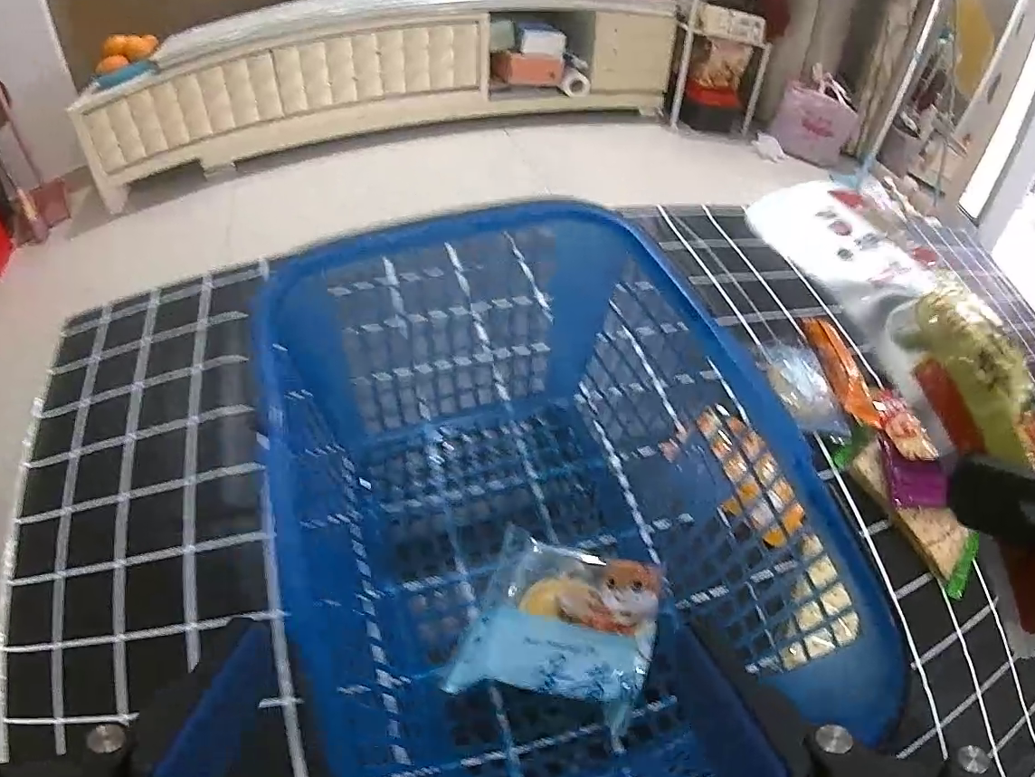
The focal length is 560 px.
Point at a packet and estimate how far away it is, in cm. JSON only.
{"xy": [565, 619], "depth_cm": 23.3}
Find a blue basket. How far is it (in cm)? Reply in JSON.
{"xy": [470, 374], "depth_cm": 31.3}
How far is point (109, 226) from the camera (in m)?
1.244
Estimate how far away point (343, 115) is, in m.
1.270
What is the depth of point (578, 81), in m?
1.330
